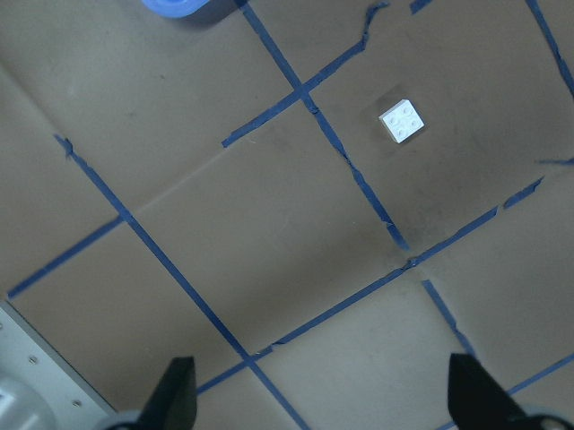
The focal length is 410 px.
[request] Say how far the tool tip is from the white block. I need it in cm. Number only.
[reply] 32.9
